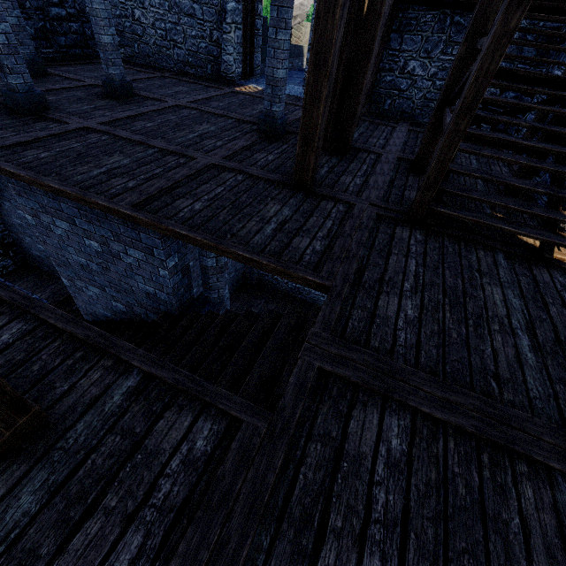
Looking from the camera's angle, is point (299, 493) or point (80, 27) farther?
point (80, 27)

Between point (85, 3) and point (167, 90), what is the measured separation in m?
6.10

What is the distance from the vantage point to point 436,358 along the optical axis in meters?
2.55

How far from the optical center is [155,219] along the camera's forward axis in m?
3.61

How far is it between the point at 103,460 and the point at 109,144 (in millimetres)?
5570

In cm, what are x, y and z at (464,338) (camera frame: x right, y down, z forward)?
(178, 54, 277)

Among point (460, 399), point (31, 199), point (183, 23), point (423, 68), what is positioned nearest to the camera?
point (460, 399)

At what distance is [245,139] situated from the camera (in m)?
6.28

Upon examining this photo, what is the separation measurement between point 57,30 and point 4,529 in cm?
1511

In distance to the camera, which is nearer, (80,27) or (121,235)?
(121,235)

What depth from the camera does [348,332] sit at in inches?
105

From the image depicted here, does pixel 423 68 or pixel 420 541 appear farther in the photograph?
pixel 423 68

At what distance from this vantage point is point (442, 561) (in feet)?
5.12

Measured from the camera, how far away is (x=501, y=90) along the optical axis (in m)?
8.30

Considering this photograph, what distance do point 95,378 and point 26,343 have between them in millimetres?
687

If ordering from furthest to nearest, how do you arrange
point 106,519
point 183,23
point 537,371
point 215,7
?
point 183,23
point 215,7
point 537,371
point 106,519

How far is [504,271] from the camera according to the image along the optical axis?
3.67m

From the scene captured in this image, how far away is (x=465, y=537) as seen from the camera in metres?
1.65

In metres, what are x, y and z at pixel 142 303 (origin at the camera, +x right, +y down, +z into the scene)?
(-2.58, 0.38, 5.20)

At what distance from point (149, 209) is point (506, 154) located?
17.6 feet

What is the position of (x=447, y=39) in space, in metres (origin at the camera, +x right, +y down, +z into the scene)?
(4.73, -6.99, 8.12)

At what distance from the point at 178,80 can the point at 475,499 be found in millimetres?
13180

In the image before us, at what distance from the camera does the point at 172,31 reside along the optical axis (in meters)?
10.9
